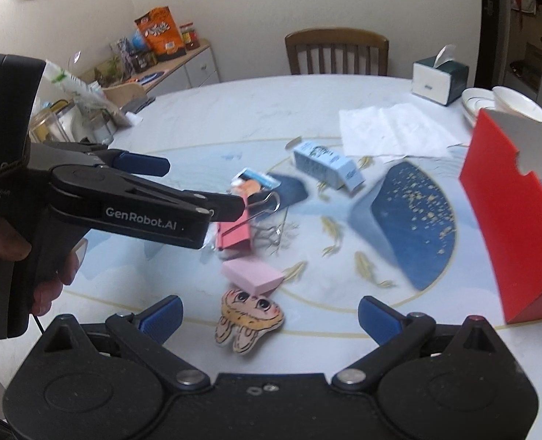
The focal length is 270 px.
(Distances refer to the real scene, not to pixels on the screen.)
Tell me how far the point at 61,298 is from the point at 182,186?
237 millimetres

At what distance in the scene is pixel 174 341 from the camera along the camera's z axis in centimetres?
22.3

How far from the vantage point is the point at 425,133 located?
0.373 metres

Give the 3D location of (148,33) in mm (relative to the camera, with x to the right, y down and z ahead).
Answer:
(-526, -818, 896)

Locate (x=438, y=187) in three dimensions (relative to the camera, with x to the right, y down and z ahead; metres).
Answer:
(0.211, -0.043, 0.298)

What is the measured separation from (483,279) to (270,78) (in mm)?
620

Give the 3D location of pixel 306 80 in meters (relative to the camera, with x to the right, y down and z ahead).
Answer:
(0.082, -0.329, 0.579)

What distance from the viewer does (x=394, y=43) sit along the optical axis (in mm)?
951

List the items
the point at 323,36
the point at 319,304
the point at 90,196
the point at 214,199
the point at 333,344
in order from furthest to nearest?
1. the point at 323,36
2. the point at 319,304
3. the point at 333,344
4. the point at 214,199
5. the point at 90,196

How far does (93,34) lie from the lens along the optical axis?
2.460ft

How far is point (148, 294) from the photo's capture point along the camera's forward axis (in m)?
0.263

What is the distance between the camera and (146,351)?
62 millimetres

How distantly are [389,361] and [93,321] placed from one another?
0.308 m

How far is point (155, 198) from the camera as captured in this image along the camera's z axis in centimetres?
12.5

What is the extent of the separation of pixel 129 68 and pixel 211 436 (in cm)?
125.6

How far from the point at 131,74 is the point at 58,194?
115.8cm

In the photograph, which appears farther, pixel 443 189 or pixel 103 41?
pixel 103 41

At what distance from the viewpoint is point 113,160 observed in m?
0.204

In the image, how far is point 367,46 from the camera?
929 mm

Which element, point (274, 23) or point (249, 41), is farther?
point (249, 41)

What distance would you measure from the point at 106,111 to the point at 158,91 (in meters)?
0.282

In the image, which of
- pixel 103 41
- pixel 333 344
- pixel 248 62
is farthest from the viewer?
pixel 248 62

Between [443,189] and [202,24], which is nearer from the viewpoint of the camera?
[443,189]
